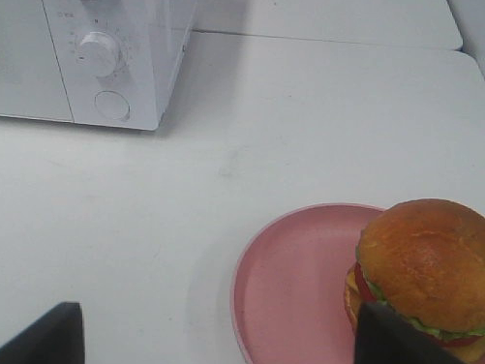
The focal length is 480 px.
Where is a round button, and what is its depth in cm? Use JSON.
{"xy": [110, 103], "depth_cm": 50.1}
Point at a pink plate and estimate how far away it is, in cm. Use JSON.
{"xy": [293, 332], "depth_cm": 38.2}
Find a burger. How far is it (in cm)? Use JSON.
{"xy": [433, 259], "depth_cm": 31.8}
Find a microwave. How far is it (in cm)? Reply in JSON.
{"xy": [78, 59], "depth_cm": 46.7}
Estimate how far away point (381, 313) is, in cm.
10.8
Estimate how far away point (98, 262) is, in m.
0.43
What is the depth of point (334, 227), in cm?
44.5
